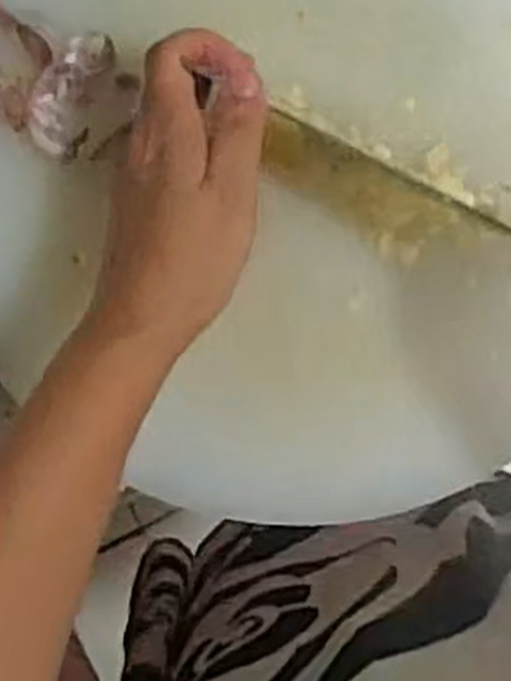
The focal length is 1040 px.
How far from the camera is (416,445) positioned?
517 millimetres

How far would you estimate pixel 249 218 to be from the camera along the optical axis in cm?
40.4

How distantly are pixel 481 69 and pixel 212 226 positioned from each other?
0.610ft

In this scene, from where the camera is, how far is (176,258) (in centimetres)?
39.4

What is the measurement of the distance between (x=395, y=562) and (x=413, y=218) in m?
0.218

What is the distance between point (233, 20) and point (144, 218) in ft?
0.475

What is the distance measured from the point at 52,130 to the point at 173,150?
107mm

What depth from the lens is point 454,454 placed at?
1.693 feet

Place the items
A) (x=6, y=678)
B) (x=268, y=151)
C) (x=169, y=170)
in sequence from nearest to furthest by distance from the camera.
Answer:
(x=6, y=678) → (x=169, y=170) → (x=268, y=151)

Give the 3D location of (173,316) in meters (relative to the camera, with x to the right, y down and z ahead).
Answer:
(-0.031, -0.010, 0.394)

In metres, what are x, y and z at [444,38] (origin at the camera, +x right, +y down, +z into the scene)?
(0.094, -0.149, 0.497)

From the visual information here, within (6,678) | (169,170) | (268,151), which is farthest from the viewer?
(268,151)

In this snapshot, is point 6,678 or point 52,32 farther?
point 52,32

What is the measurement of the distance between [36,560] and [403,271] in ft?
0.730

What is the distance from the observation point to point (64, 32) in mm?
484

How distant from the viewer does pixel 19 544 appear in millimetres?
364

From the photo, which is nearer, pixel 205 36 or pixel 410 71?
pixel 205 36

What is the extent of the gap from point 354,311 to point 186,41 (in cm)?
15.9

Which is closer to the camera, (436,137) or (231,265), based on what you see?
(231,265)

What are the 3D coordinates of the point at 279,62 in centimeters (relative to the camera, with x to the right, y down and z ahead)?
(1.2, -13.6, 49.5)

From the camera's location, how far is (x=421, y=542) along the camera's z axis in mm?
634

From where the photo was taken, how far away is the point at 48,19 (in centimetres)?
48.0

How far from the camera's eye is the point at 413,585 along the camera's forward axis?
567 millimetres
